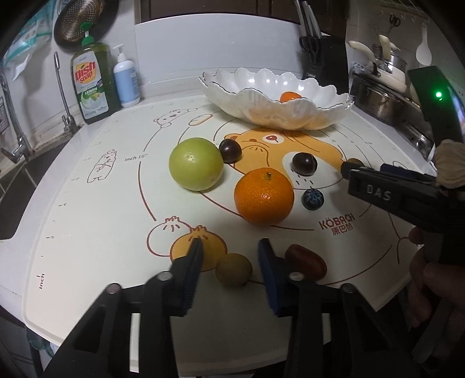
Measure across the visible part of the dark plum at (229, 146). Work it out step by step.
Actual size ~ 2.9 cm
Opposite edges: (226, 138), (235, 163)
Size in the image = sqrt((235 - 226)**2 + (163 - 138)**2) = 27 px
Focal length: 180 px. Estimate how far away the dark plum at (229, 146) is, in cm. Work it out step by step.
Depth = focal length * actual size / size in the image = 180 * 2.9 / 27 = 19.3 cm
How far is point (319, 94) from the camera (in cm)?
31.9
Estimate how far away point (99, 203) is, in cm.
15.8
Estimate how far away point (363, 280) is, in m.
0.104
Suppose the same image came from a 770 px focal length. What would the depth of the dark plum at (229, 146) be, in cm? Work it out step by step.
Depth = focal length * actual size / size in the image = 770 * 2.9 / 27 = 82.7 cm
